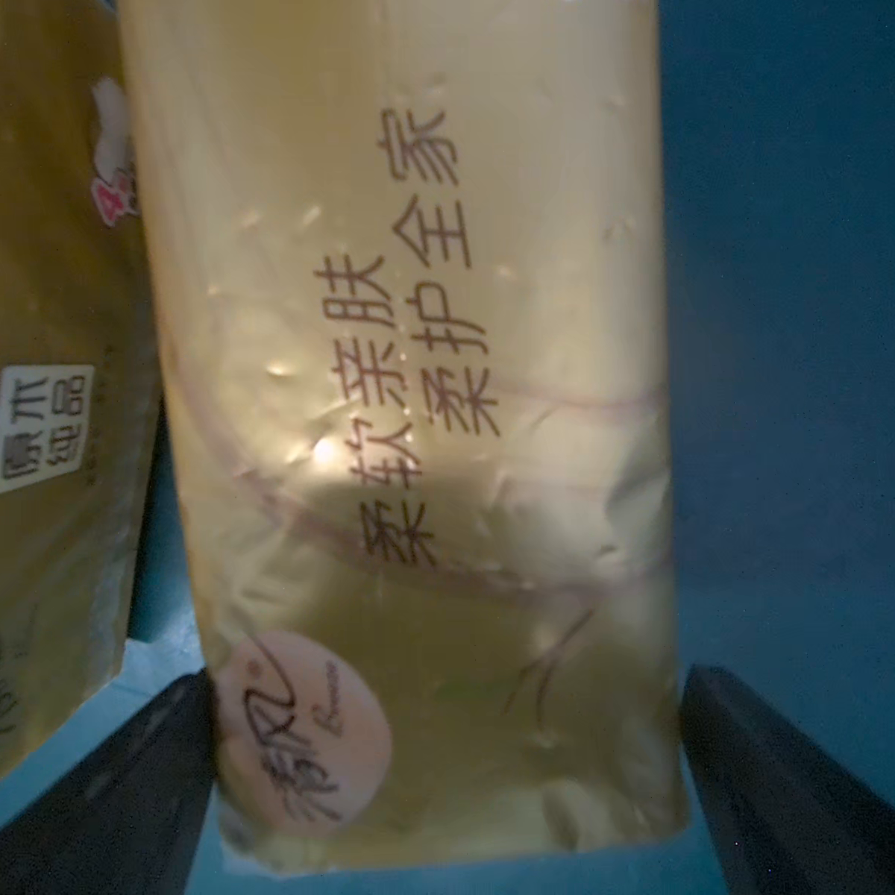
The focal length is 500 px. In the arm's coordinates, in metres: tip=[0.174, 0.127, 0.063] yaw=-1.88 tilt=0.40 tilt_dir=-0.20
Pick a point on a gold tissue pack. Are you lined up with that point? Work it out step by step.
Gold tissue pack: at (398, 165)
Spot straight below the gripper: (447, 715)
Offset right in the image ≈ -0.007 m
Offset up in the image ≈ 0.088 m
Image right, in the arm's axes = (cos(yaw), sin(yaw)) = (cos(-1.88), sin(-1.88)) = (-0.304, -0.953)
Image up, in the arm's axes = (-sin(yaw), cos(yaw)) = (0.953, -0.304)
Move = offset right × image right + offset up × image up = -0.007 × (-0.304, -0.953) + 0.088 × (0.953, -0.304) = (0.086, -0.020) m
New position = tip + move = (0.174, 0.127) + (0.086, -0.020) = (0.260, 0.107) m
Length of the move = √(0.086² + (-0.020)²) = 0.088 m
Lined up (within 0.02 m)? 0.088 ≥ 0.02, so no
